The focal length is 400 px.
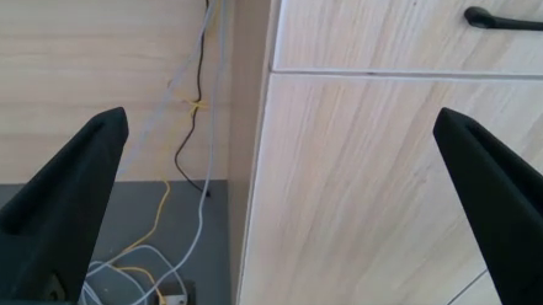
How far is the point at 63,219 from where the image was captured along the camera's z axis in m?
0.087

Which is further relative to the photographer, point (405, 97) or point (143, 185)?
point (143, 185)

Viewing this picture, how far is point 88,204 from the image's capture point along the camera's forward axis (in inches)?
4.00

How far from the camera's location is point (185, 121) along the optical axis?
1.075 metres

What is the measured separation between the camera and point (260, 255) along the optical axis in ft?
2.064

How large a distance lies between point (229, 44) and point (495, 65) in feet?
1.999

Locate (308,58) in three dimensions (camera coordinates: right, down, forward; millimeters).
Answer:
(32, -82, 364)

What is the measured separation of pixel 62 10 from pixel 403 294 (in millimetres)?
872

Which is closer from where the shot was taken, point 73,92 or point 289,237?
point 289,237

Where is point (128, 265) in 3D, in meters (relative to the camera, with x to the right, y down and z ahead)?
(-0.376, 0.297, 1.089)

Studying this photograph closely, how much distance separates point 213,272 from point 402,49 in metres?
0.884

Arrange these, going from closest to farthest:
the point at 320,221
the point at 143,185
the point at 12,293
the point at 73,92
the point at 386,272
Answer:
1. the point at 12,293
2. the point at 320,221
3. the point at 386,272
4. the point at 73,92
5. the point at 143,185

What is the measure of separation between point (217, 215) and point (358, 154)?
0.795m

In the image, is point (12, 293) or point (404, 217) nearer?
point (12, 293)

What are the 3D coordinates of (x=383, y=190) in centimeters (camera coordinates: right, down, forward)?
(13.6, 4.7, 51.8)

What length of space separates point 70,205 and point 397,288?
77.5 centimetres

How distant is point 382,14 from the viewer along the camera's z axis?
33.7 centimetres

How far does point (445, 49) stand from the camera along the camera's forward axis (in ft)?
1.216

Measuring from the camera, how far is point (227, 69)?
3.121ft

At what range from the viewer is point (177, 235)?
1.150 meters

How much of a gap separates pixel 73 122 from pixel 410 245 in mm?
856

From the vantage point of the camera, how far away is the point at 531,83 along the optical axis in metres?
0.406

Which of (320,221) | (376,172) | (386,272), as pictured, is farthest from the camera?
(386,272)
